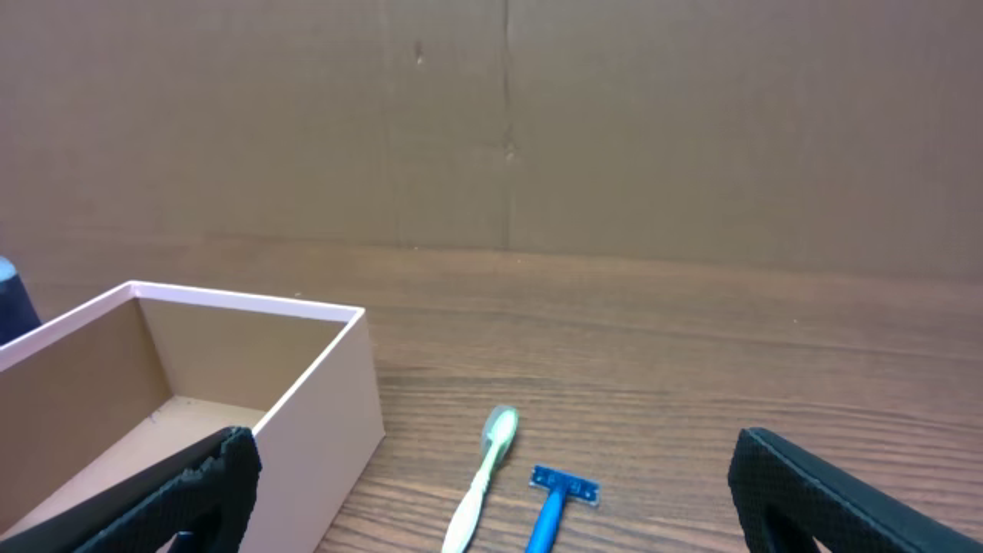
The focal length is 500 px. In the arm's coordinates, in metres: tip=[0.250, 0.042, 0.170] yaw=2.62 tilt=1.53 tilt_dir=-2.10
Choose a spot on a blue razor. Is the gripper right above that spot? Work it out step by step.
Blue razor: pixel (564, 484)
Spot straight below the gripper: below the picture
Error right in the picture ≈ 0.043 m
Error up in the picture ≈ 0.144 m
Picture right, in the arm's axes = (cos(yaw), sin(yaw)) = (cos(2.62), sin(2.62)) = (-0.867, 0.498)
Picture up, in the arm's axes = (-sin(yaw), cos(yaw)) = (-0.498, -0.867)
Move = error right * picture right + error up * picture up = 0.043 * (-0.867, 0.498) + 0.144 * (-0.498, -0.867) = (-0.109, -0.103) m
New position = tip + move = (0.250, 0.042) + (-0.109, -0.103) = (0.141, -0.061) m
Distance to move = sqrt((-0.109)^2 + (-0.103)^2) = 0.150 m
Lined up (within 0.02 m)? 0.150 >= 0.02, so no
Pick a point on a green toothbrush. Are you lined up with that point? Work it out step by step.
Green toothbrush: pixel (503, 420)
Spot straight below the gripper: below the picture
Error right in the picture ≈ 0.007 m
Error up in the picture ≈ 0.189 m
Picture right, in the arm's axes = (cos(yaw), sin(yaw)) = (cos(2.62), sin(2.62)) = (-0.867, 0.498)
Picture up, in the arm's axes = (-sin(yaw), cos(yaw)) = (-0.498, -0.867)
Move = error right * picture right + error up * picture up = 0.007 * (-0.867, 0.498) + 0.189 * (-0.498, -0.867) = (-0.100, -0.160) m
New position = tip + move = (0.250, 0.042) + (-0.100, -0.160) = (0.150, -0.118) m
Distance to move = sqrt((-0.100)^2 + (-0.160)^2) = 0.189 m
Lined up (within 0.02 m)? 0.189 >= 0.02, so no
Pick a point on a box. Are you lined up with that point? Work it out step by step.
Box: pixel (165, 363)
Spot straight below the gripper: below the picture
Error right in the picture ≈ -0.254 m
Error up in the picture ≈ 0.243 m
Picture right, in the arm's axes = (cos(yaw), sin(yaw)) = (cos(2.62), sin(2.62)) = (-0.867, 0.498)
Picture up, in the arm's axes = (-sin(yaw), cos(yaw)) = (-0.498, -0.867)
Move = error right * picture right + error up * picture up = -0.254 * (-0.867, 0.498) + 0.243 * (-0.498, -0.867) = (0.099, -0.337) m
New position = tip + move = (0.250, 0.042) + (0.099, -0.337) = (0.349, -0.295) m
Distance to move = sqrt(0.099^2 + (-0.337)^2) = 0.351 m
Lined up (within 0.02 m)? 0.351 >= 0.02, so no
